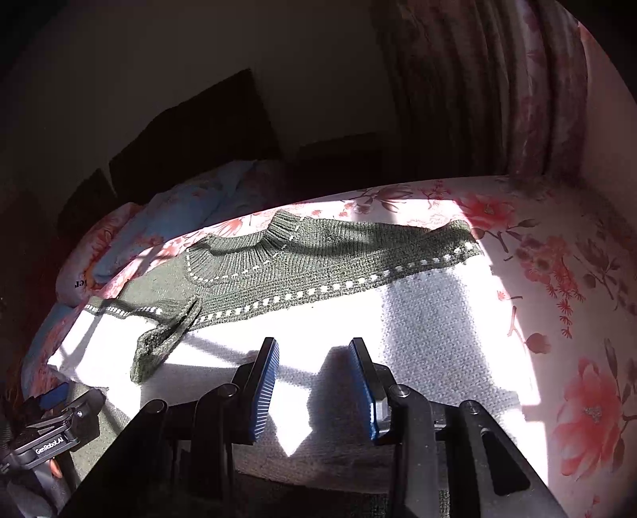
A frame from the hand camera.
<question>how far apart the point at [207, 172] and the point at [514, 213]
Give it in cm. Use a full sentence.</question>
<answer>The direct distance between the point at [207, 172] and the point at [514, 213] works out to 131.4 cm.</answer>
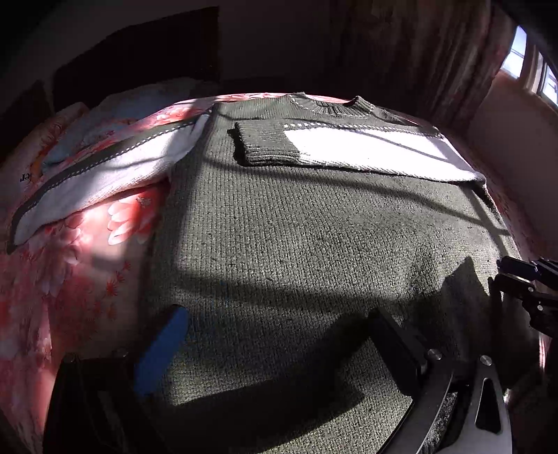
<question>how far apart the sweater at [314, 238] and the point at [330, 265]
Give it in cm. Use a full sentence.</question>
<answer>The direct distance between the sweater at [314, 238] and the point at [330, 265] works out to 2.2 cm.</answer>
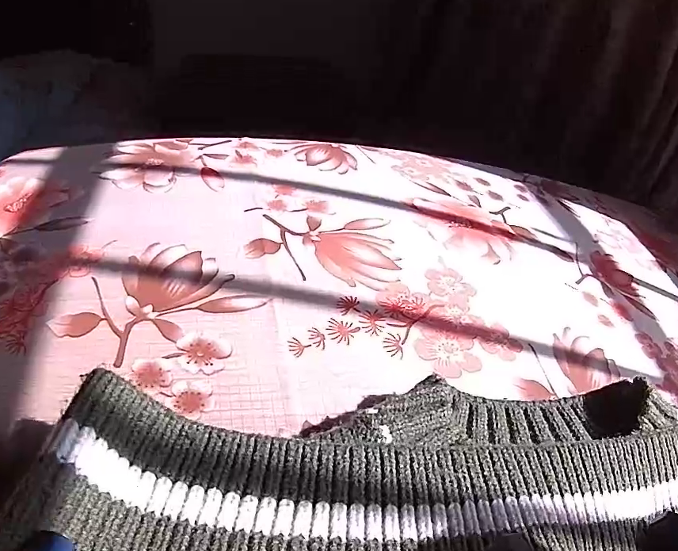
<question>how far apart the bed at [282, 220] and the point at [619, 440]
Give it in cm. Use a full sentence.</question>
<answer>The direct distance between the bed at [282, 220] and the point at [619, 440] works out to 20.4 cm.</answer>
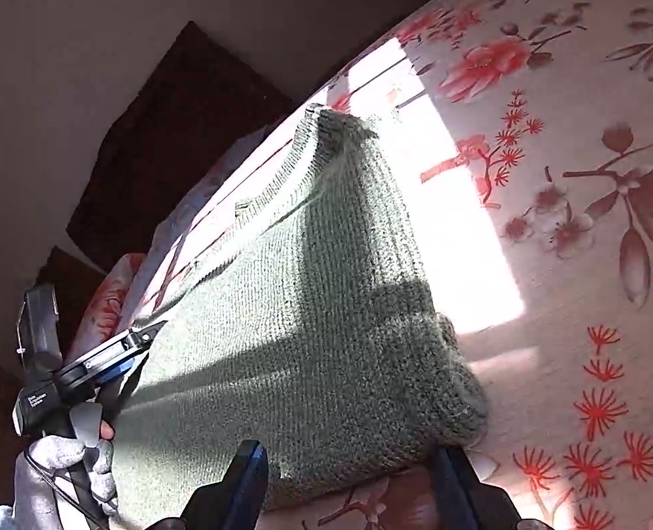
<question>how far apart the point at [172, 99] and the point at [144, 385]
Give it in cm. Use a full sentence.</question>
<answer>The direct distance between the point at [172, 99] and the point at [144, 385] works out to 174.2 cm.</answer>
